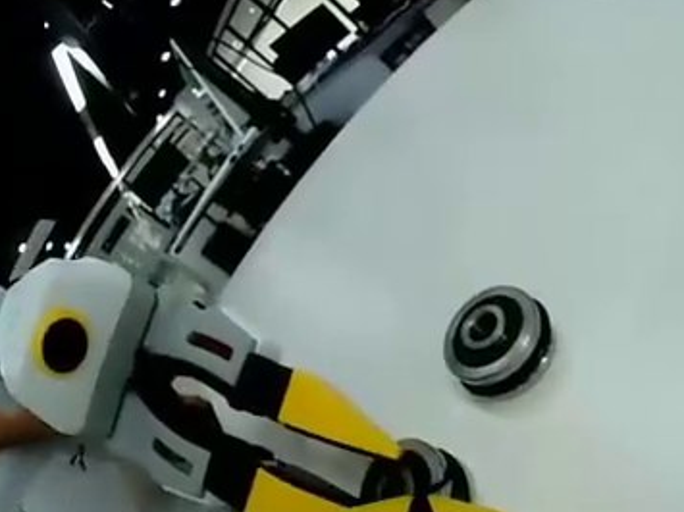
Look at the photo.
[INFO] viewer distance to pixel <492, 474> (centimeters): 12.6
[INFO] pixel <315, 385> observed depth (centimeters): 14.8
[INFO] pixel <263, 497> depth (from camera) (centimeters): 13.4
